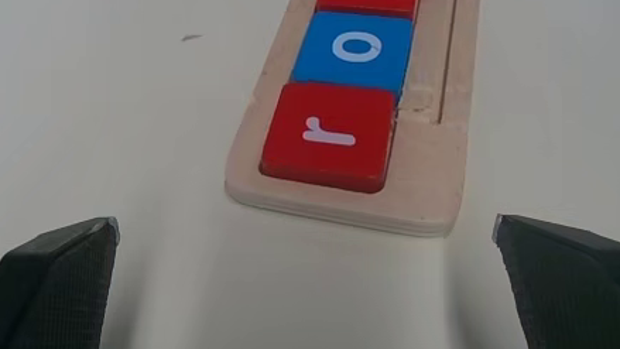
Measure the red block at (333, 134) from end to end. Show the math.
Real size ≈ 3.0 cm
Endpoints: (271, 125), (390, 143)
Size in pixels = sqrt((390 - 271)^2 + (143 - 125)^2) = 120 px
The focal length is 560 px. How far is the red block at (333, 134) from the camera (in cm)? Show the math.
Depth = focal length * real size / size in pixels = 560 * 3.0 / 120 = 14.0 cm
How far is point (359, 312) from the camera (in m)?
0.125
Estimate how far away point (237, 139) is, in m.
0.151
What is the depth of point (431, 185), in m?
0.135
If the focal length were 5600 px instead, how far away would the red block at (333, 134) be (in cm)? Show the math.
Depth = focal length * real size / size in pixels = 5600 * 3.0 / 120 = 140.0 cm
